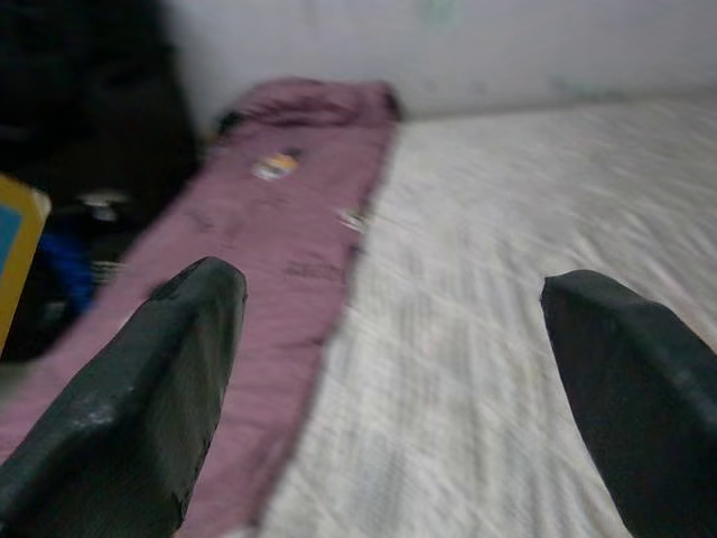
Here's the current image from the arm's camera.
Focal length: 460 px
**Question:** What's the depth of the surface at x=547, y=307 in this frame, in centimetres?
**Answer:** 10.3 centimetres

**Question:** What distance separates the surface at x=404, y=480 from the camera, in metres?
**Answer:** 0.408 metres

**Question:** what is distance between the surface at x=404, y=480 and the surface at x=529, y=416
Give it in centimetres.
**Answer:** 13.6 centimetres

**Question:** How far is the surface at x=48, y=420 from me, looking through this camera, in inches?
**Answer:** 2.2 inches

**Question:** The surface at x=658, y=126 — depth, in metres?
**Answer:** 0.917 metres

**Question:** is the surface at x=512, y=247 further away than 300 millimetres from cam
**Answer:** Yes

